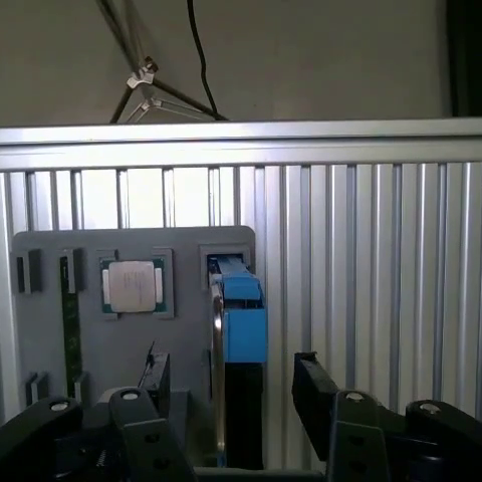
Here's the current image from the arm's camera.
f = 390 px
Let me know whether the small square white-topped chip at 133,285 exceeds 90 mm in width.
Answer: no
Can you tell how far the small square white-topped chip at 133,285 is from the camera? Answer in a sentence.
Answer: The small square white-topped chip at 133,285 sits about 321 mm away.
